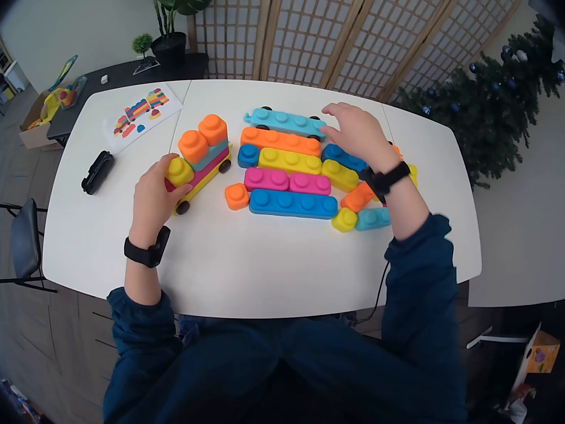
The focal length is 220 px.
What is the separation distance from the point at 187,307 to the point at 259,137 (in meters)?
0.381

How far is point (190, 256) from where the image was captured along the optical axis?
403 mm

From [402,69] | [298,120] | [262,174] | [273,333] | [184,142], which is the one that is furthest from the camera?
[402,69]

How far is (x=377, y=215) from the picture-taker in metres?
0.438

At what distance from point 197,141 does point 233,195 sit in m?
0.126

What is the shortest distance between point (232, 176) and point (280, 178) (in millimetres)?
104

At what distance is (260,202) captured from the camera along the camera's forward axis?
0.409 metres

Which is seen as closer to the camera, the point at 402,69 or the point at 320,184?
the point at 320,184

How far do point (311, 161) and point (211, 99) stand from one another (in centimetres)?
32.0

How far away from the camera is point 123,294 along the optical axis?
0.261 metres

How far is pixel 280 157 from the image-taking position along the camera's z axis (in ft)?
1.445

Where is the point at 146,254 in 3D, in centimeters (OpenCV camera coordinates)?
(-19.2, 6.2, 26.1)

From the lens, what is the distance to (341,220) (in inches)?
16.99

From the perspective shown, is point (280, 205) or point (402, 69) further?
point (402, 69)

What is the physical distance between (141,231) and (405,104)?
1.350 metres

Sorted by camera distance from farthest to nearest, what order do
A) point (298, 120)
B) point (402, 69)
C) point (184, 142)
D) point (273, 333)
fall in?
point (402, 69), point (298, 120), point (273, 333), point (184, 142)

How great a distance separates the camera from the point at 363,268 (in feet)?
1.473

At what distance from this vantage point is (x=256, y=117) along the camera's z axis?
459mm

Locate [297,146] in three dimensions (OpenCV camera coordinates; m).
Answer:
(0.033, -0.141, 0.451)

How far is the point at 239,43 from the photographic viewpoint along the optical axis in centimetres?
84.1

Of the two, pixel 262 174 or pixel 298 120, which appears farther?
pixel 298 120

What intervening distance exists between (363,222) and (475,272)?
59.0 centimetres

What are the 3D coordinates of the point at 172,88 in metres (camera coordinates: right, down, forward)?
(-0.304, -0.340, 0.475)
